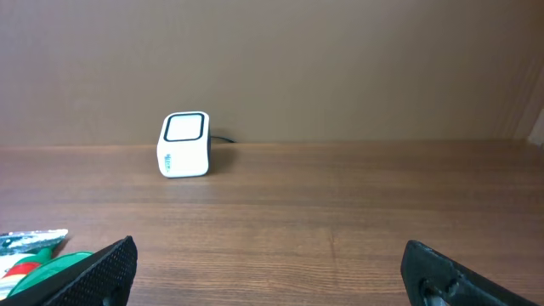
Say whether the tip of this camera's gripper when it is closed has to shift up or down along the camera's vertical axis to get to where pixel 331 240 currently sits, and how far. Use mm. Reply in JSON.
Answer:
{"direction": "down", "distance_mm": 79}

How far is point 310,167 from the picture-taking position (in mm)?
528

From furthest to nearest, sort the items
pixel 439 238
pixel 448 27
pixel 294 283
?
pixel 448 27
pixel 439 238
pixel 294 283

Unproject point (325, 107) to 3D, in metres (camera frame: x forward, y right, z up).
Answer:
(0.599, 0.121, 0.097)

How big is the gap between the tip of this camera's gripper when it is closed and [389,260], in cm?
28.3

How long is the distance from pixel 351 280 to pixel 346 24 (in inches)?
17.67

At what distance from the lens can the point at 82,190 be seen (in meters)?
0.48

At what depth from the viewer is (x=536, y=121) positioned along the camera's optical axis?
591 millimetres

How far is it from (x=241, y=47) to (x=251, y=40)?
0.076 ft

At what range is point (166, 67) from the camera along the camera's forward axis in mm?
574

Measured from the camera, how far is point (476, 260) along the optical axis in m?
0.32

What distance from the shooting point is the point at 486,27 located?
51.6 cm

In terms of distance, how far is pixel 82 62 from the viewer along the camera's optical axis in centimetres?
57.6

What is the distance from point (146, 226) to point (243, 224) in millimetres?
138

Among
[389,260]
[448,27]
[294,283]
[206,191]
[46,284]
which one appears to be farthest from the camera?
[448,27]

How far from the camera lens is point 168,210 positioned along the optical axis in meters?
0.42

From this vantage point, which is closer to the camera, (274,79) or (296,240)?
(296,240)

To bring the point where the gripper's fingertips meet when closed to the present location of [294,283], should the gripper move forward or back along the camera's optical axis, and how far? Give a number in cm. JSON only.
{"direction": "forward", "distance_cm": 20.3}

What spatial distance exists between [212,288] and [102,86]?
20.40 inches

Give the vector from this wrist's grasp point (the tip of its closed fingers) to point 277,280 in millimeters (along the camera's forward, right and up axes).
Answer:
(207, 9, -106)

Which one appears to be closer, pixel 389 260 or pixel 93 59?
pixel 389 260

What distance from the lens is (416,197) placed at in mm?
430

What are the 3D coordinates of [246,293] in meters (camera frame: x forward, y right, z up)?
(0.288, -0.024, -0.149)

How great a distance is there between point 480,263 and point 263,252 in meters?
0.25

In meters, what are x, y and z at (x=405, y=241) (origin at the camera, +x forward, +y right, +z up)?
(0.347, 0.172, -0.114)

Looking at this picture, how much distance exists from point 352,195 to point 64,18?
640mm

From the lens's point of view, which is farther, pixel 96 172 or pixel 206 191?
pixel 96 172
